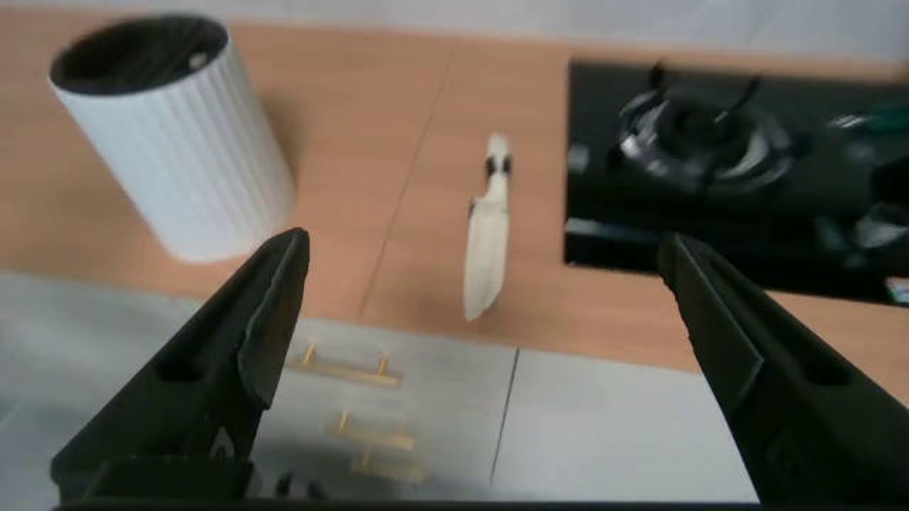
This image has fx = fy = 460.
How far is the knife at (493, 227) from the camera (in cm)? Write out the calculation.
Real span ≈ 4.3 cm
Edges: (469, 226), (508, 229)
Span in pixels = sqrt((508 - 469)^2 + (229 - 226)^2) = 39 px
Depth = focal length * real span / span in pixels = 460 * 4.3 / 39 = 50.7 cm
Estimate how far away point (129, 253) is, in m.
0.527
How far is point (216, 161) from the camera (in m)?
0.415
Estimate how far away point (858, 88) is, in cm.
70.4
